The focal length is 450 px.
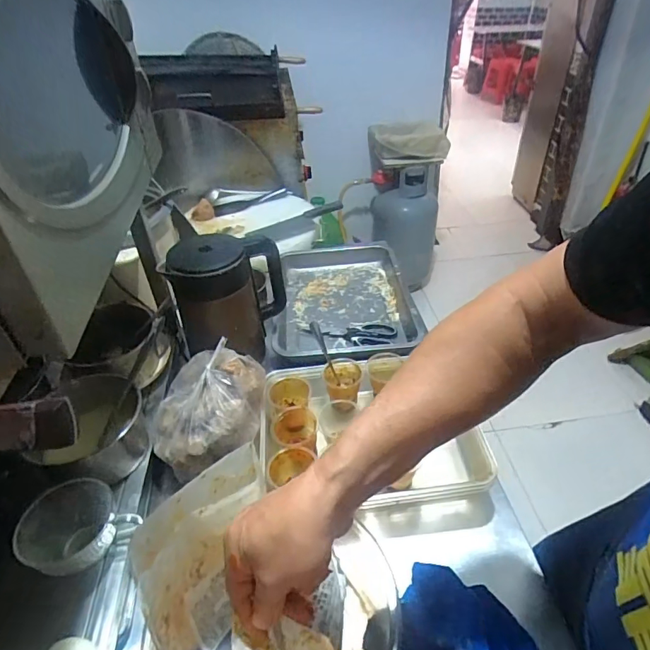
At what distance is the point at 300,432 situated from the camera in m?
0.700

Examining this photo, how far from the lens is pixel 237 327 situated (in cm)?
84.0

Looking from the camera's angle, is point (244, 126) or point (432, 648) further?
point (244, 126)

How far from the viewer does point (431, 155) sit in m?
1.728

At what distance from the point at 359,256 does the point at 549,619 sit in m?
0.807

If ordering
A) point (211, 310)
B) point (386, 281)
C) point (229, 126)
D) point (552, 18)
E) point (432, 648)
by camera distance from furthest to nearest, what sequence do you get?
point (552, 18)
point (229, 126)
point (386, 281)
point (211, 310)
point (432, 648)

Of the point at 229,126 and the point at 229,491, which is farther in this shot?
the point at 229,126

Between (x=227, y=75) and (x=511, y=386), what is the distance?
1532mm

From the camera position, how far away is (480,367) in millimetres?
367

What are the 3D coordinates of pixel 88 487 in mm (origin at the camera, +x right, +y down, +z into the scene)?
(-294, 202, 580)

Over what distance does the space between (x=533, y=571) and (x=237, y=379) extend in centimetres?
46.4

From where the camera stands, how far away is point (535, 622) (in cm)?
52.5

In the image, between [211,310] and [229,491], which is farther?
[211,310]

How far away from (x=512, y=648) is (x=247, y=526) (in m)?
0.354

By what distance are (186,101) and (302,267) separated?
620 millimetres

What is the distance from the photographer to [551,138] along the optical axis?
226.5cm

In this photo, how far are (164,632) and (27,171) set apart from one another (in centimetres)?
52.4

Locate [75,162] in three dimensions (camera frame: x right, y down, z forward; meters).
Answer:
(-0.310, -0.202, 0.562)

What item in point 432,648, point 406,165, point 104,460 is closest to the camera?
point 432,648

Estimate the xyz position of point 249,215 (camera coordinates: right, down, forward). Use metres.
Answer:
(-0.205, -0.301, 1.226)

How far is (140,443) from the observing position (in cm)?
66.9

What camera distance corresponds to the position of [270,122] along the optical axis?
1.251 metres

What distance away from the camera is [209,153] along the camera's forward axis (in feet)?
4.228
